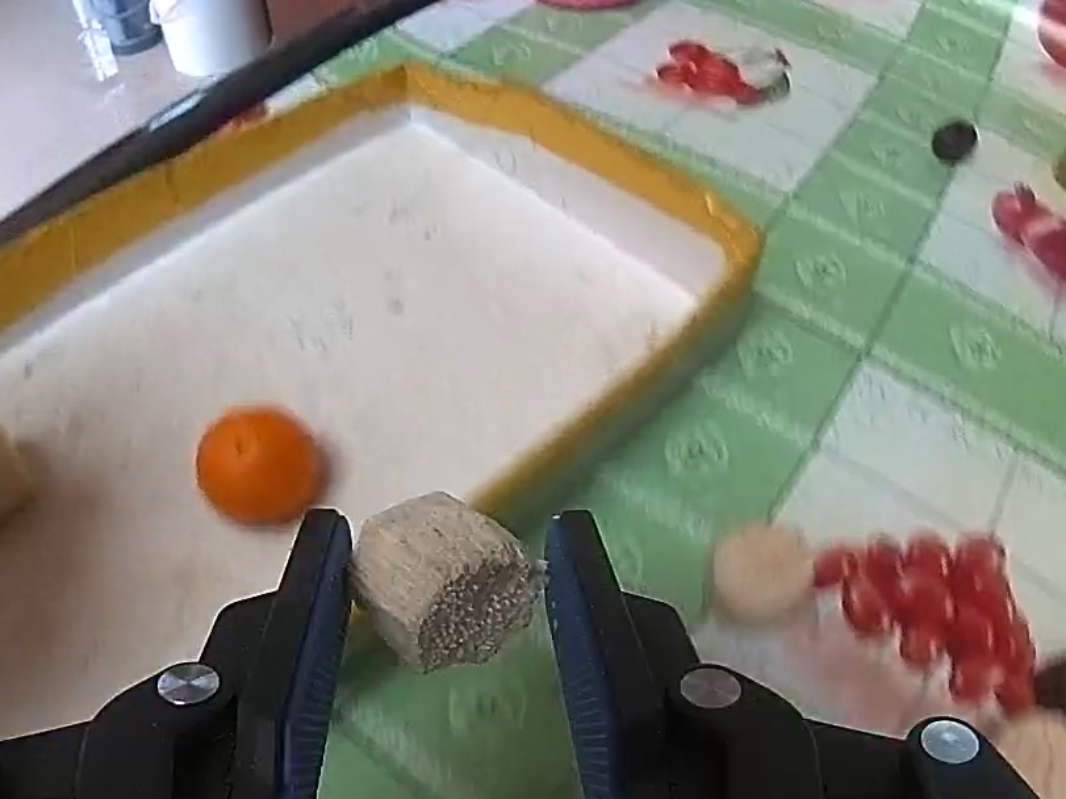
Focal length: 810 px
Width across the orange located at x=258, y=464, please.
3.7 cm
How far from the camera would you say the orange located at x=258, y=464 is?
21.5 cm
